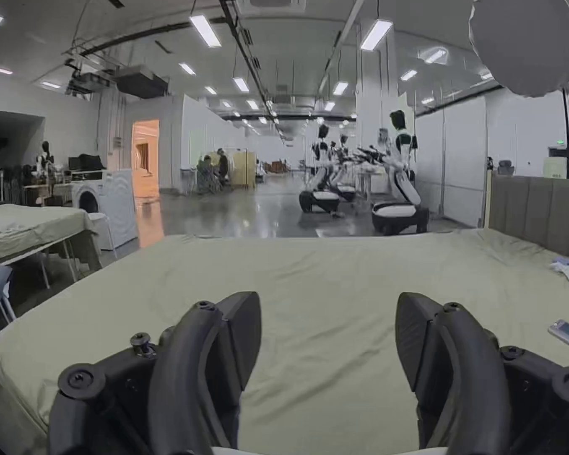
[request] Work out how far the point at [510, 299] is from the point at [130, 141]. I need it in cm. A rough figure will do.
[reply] About 899 cm.
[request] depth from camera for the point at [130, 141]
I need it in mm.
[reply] About 6634 mm.
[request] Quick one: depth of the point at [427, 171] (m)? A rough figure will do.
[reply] About 3.62 m.
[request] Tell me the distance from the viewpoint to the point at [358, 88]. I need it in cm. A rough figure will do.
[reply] About 568 cm.
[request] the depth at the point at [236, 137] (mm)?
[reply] About 8054 mm.
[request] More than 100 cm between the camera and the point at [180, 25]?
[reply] Yes.
